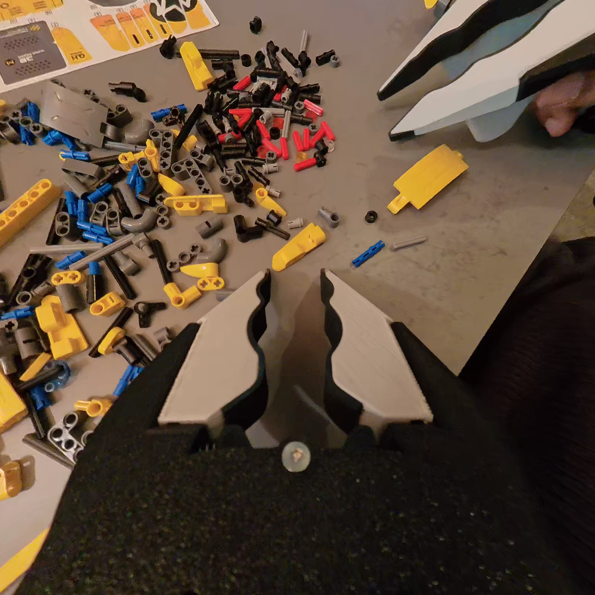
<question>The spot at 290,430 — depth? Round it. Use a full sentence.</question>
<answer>In this image, the depth of the spot at 290,430 is roughly 14 cm.</answer>
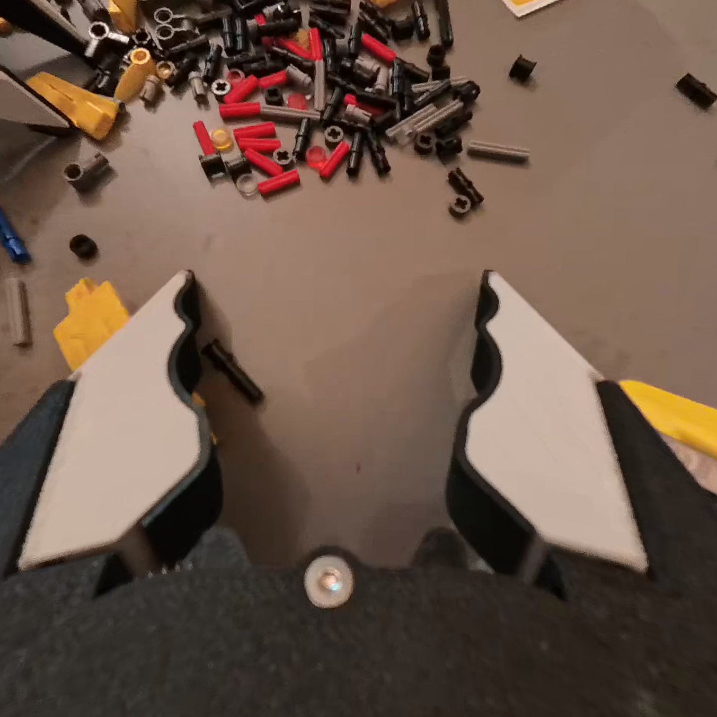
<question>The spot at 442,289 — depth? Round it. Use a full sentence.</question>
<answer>In this image, the depth of the spot at 442,289 is roughly 15 cm.</answer>
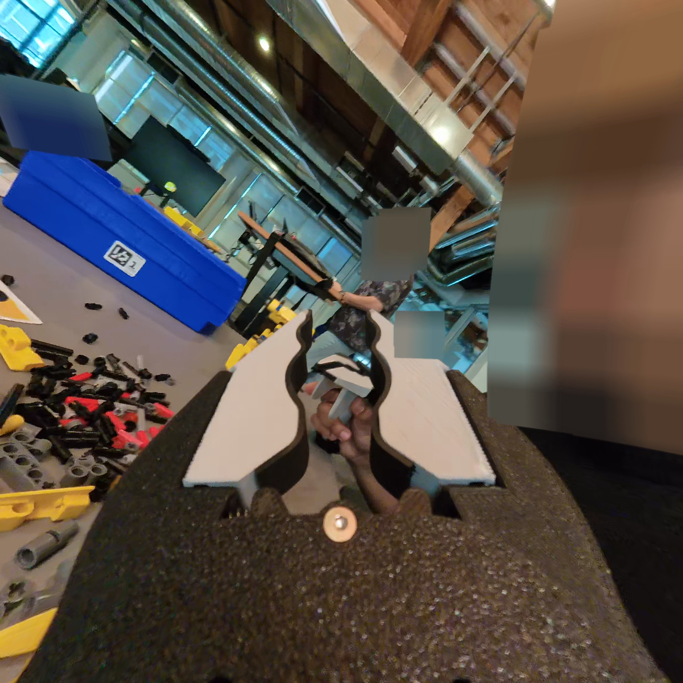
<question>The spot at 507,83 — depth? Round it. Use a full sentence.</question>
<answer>In this image, the depth of the spot at 507,83 is roughly 232 cm.</answer>
